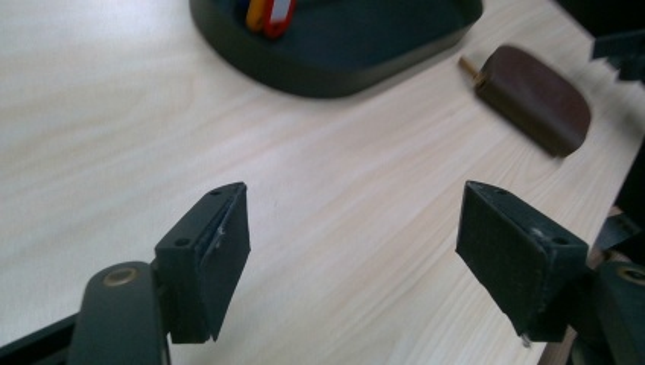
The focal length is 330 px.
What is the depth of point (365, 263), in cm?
18.1
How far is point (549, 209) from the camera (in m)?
0.263
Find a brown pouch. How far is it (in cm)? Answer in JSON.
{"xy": [530, 95], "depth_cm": 28.1}
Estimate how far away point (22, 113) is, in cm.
15.1
